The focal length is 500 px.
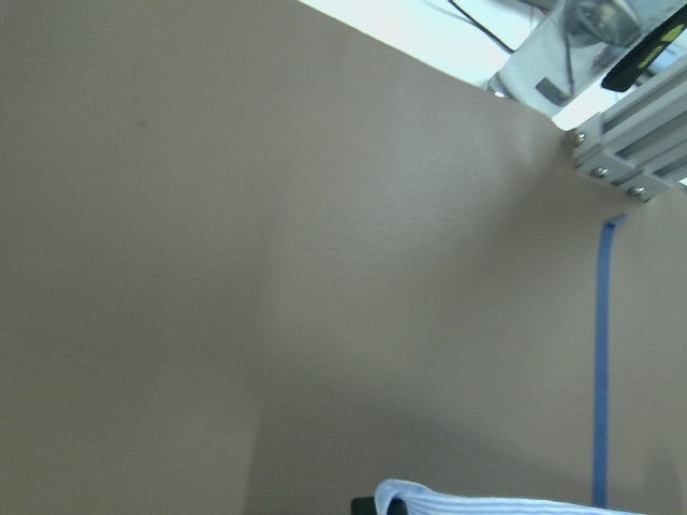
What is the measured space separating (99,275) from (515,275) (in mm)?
215

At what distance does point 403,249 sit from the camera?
264 millimetres

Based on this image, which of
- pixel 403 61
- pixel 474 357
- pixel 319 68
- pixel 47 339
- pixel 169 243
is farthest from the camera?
pixel 403 61

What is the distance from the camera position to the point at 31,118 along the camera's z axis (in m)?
0.215

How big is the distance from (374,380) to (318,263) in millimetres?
62

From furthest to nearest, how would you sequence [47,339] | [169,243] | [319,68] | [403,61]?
[403,61], [319,68], [169,243], [47,339]

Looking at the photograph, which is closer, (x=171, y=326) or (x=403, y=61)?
(x=171, y=326)

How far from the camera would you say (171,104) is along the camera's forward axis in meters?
0.242

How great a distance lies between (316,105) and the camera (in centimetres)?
27.3

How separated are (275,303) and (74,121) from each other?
0.120 metres

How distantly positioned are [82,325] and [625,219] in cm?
32.8

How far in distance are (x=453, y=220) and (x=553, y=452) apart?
0.132 m

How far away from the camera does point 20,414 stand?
0.180 metres

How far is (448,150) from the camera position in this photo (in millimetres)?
298

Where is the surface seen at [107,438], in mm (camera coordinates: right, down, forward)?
(-89, 67, 187)

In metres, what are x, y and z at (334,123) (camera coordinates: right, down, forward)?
(-0.005, -0.075, 0.274)

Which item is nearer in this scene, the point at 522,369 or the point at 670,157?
the point at 522,369

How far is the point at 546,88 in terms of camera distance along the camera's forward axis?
43.6cm

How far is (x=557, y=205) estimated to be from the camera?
0.316 meters

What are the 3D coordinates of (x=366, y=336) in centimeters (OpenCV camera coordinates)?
(1.1, 3.6, 24.0)

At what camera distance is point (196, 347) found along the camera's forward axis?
0.210m

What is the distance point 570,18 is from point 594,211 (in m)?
0.171

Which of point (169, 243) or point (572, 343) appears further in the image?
point (572, 343)
